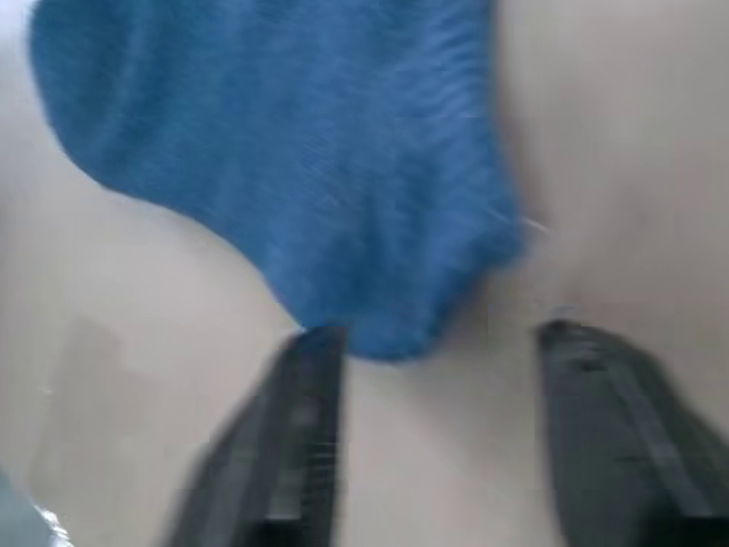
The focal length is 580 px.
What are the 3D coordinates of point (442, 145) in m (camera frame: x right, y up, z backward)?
(0.014, 0.024, -0.106)

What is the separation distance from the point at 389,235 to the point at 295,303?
2.5 cm

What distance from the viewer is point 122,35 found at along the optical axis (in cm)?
17.3

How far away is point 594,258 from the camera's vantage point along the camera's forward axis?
10.7 cm

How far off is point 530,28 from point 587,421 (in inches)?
3.43

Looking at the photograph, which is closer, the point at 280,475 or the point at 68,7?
the point at 280,475

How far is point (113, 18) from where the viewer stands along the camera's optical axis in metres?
0.169

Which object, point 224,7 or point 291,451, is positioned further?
point 224,7

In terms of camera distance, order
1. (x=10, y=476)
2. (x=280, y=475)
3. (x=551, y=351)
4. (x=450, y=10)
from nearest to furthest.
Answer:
1. (x=280, y=475)
2. (x=551, y=351)
3. (x=450, y=10)
4. (x=10, y=476)

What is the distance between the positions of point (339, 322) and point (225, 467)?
0.054 metres

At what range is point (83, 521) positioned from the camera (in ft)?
0.679

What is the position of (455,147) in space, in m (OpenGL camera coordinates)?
(0.017, 0.023, -0.104)

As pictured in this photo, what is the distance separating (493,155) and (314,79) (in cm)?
6.5

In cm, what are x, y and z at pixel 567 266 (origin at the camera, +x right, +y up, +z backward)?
(3.9, 0.1, -10.9)

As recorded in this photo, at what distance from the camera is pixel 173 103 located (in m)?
0.178

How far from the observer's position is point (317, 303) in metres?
0.120

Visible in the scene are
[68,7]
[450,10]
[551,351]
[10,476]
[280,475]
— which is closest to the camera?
[280,475]

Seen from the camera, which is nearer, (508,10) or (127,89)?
(508,10)

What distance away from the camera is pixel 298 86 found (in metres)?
0.150

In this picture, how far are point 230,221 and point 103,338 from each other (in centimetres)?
9.9

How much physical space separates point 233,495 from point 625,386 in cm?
4.9

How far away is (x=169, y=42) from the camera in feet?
0.588

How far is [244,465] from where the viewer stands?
0.065 m
